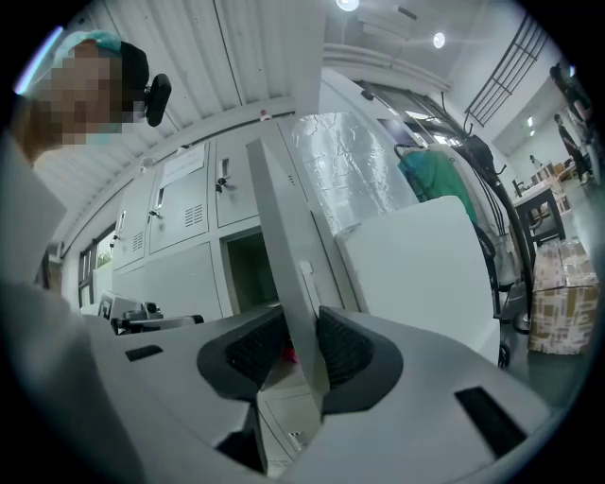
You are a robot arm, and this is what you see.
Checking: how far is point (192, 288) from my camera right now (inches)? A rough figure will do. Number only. 13
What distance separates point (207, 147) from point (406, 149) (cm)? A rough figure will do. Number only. 121
